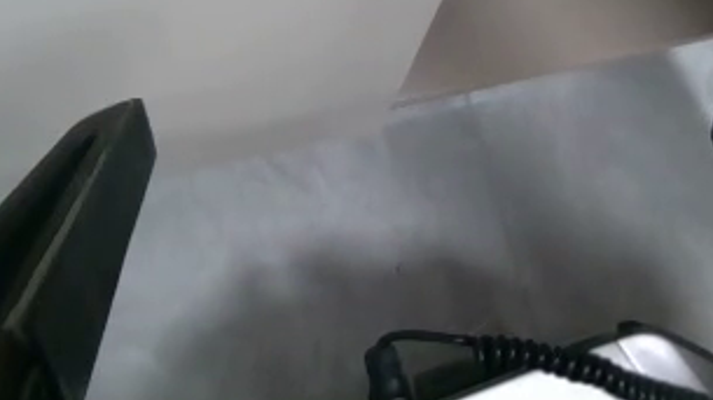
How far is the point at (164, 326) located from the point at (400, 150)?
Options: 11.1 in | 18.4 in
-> 11.1 in
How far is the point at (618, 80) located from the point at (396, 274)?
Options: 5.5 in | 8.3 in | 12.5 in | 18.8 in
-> 12.5 in
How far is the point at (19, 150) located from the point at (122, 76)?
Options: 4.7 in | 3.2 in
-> 4.7 in
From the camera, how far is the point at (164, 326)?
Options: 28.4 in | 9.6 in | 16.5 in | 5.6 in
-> 28.4 in
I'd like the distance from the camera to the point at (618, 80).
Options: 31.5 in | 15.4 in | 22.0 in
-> 31.5 in
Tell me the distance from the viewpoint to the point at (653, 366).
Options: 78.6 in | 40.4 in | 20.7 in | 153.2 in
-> 20.7 in
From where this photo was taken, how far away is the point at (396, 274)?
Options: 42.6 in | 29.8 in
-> 29.8 in
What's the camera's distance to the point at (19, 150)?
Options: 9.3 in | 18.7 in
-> 18.7 in
